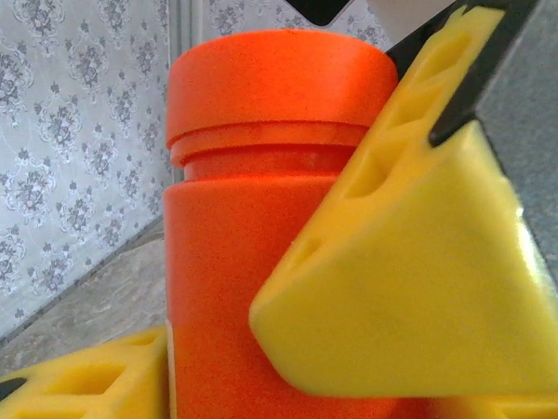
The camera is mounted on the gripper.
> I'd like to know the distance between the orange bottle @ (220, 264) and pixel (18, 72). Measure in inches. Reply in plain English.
The Euclidean distance from the orange bottle @ (220, 264) to pixel (18, 72) measures 17.8 inches.
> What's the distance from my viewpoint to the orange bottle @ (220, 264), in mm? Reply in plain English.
The orange bottle @ (220, 264) has a depth from the camera of 61 millimeters.
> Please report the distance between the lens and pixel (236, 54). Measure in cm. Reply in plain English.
The depth of pixel (236, 54) is 6.0 centimeters.
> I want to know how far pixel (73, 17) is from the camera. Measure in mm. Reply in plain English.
The distance between the lens and pixel (73, 17) is 437 millimeters.
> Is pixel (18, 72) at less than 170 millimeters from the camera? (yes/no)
no
